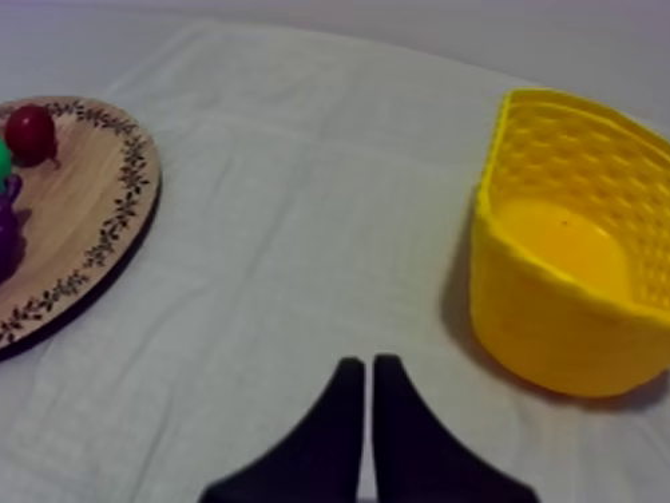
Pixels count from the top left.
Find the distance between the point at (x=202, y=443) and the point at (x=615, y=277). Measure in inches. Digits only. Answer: 13.2
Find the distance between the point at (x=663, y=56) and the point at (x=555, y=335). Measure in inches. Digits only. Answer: 18.8
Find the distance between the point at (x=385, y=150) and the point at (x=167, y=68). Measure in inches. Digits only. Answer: 10.0
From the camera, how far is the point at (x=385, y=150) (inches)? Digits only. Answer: 17.9
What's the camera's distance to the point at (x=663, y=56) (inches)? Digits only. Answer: 20.2
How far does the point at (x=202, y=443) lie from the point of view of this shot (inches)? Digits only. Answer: 10.1
